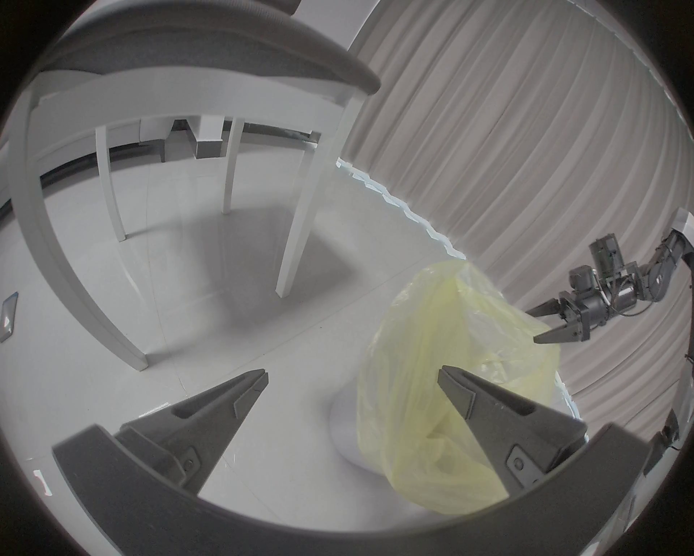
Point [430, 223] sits 128.1 centimetres from the camera.
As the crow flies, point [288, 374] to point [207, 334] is 17.7 centimetres.
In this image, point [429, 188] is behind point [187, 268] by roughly 81.2 centimetres.
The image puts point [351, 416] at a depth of 31.3 centimetres.
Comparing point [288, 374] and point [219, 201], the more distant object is point [219, 201].
